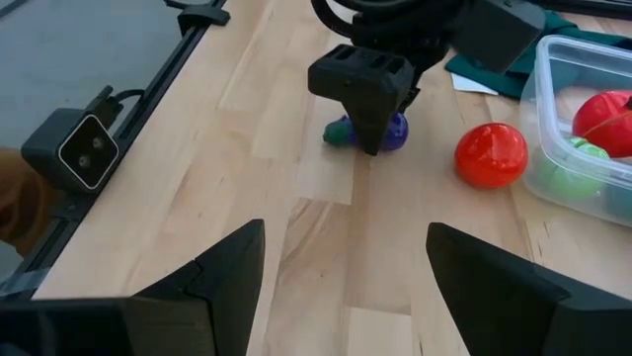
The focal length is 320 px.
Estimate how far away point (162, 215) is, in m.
0.24
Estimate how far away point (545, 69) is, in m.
0.27
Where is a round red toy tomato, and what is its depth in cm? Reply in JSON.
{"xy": [490, 153], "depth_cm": 25.2}
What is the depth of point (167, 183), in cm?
25.9
